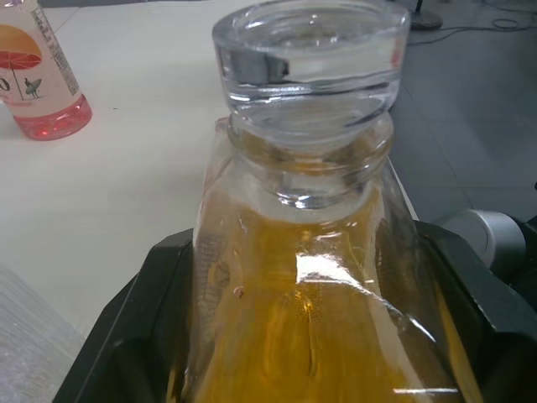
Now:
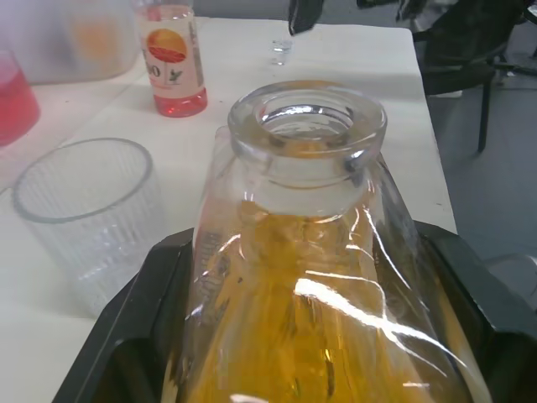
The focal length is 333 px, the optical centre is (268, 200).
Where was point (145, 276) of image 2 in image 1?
on the gripper
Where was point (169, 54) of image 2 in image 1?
[15, 59]
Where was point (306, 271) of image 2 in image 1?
moved
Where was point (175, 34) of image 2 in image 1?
[15, 29]
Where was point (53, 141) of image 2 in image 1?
out of view
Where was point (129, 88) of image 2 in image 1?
out of view
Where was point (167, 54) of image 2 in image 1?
[11, 58]
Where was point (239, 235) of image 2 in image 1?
moved
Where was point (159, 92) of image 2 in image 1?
[19, 111]
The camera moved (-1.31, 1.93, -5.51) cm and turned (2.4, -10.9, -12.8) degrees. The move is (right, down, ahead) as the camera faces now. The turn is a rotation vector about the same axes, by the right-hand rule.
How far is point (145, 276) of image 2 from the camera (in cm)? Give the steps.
In image 1: it moves with the camera, so can't triangulate
Depth by eye ~ 6.7 cm
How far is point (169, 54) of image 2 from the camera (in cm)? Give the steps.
In image 1: (15, 59)
Lens distortion: small
Without the rotation = (15, 59) rotated by (-2.4, 10.9, 12.8) degrees = (136, 49)
Disparity in x = 136 - 169 = -33 px
Pixels from centre = 136 - 268 = -132 px
Depth = (focal length * move right - pixels from centre * move ahead) / disparity = (333 * (-1.31) - (-132) * (-5.51)) / (-33) = (-436.23 - 727.32) / (-33) = -1163.55 / (-33) = 35.3 cm
